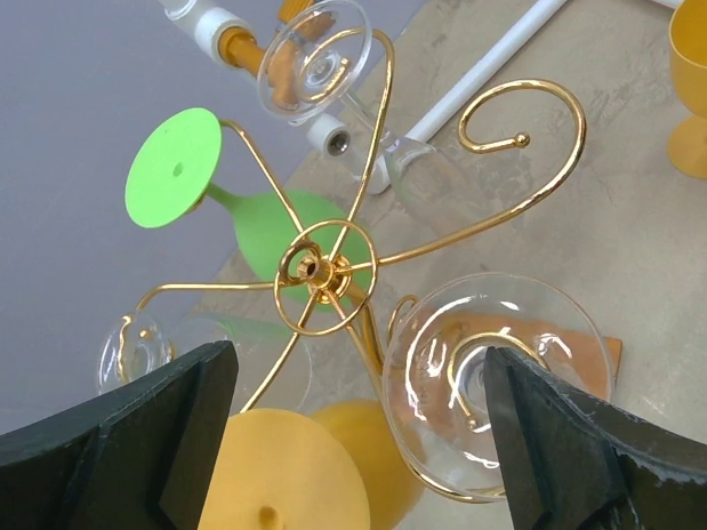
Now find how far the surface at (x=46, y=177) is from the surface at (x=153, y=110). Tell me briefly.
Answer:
Close to 13.3 cm.
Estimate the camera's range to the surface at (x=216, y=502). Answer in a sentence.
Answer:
I'd estimate 18.6 cm.
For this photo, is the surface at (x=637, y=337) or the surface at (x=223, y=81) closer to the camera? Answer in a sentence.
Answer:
The surface at (x=637, y=337) is nearer.
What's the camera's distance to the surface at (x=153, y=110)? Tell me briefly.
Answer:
57.1 cm.
